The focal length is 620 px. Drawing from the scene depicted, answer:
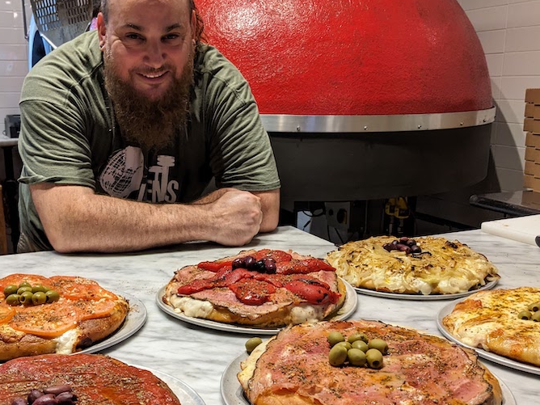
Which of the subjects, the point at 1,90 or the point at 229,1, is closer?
the point at 229,1

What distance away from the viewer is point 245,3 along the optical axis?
2.86m

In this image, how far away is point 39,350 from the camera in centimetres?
110

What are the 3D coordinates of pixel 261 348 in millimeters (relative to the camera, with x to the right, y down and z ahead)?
(-15, 262, 1101)

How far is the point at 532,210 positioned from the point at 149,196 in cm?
205

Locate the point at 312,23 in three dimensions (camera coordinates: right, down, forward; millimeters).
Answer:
(184, -786, 2800)

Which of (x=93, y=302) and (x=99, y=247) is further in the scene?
(x=99, y=247)

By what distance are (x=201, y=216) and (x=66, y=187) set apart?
1.42 ft

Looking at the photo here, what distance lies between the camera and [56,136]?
1.97 m

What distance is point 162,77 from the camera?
7.03 feet

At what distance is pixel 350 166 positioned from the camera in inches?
112

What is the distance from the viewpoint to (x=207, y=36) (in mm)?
2845

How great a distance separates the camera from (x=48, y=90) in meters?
2.00

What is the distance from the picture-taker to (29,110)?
1.98 metres

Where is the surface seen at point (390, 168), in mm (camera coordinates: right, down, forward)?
(552, -154, 2917)

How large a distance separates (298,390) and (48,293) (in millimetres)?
627

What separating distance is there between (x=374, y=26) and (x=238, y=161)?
107cm

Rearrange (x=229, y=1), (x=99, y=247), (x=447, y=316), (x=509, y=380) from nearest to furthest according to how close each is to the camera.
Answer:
(x=509, y=380), (x=447, y=316), (x=99, y=247), (x=229, y=1)

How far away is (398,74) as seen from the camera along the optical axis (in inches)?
114

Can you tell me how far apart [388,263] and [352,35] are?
1531mm

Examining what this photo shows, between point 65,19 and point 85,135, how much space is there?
1.95 meters

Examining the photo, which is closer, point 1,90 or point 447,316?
point 447,316

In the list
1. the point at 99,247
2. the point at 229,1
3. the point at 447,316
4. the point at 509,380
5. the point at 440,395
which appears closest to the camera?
the point at 440,395
